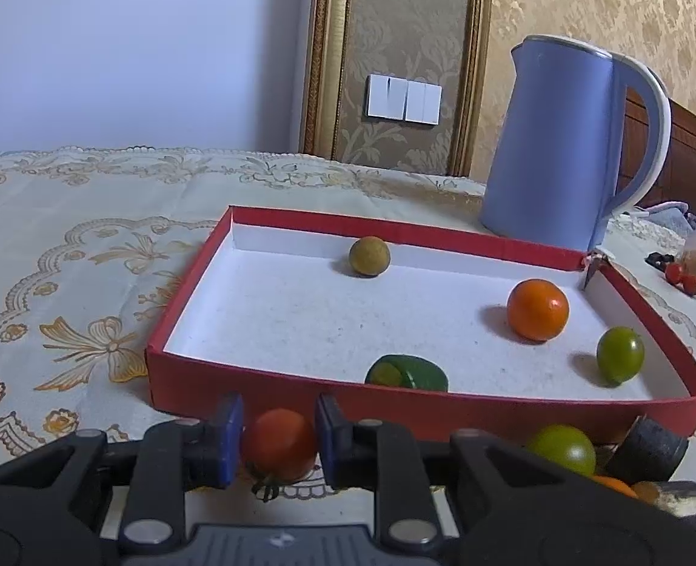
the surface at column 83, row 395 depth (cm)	17.8
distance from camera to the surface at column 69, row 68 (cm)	72.9
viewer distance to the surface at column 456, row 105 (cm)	95.3
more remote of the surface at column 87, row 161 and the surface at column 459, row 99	surface at column 459, row 99
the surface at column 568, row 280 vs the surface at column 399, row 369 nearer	surface at column 399, row 369
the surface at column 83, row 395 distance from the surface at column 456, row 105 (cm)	97.2
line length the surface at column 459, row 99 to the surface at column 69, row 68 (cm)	85.2
